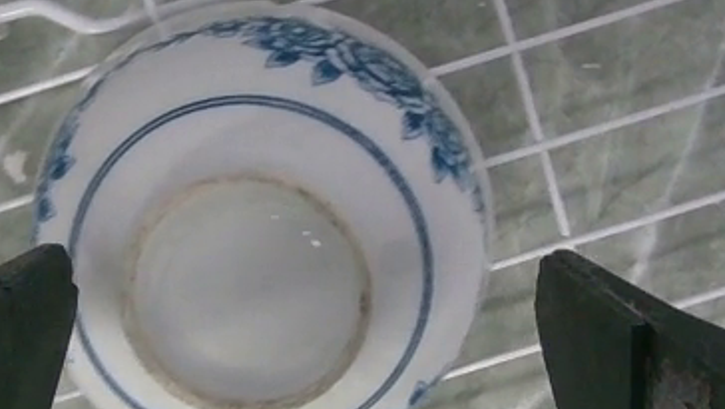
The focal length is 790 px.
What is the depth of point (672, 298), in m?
0.257
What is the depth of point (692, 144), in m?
0.250
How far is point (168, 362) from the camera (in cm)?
15.6
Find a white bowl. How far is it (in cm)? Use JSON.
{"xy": [263, 194], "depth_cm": 15.2}
